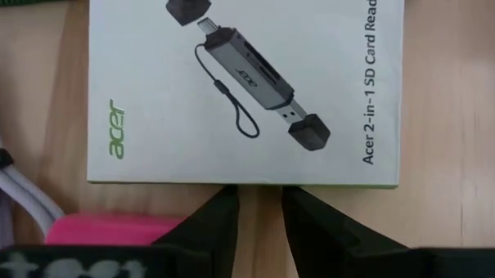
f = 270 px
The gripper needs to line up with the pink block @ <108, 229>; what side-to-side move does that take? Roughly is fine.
5 cm to the left
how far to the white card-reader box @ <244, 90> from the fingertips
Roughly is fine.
4 cm
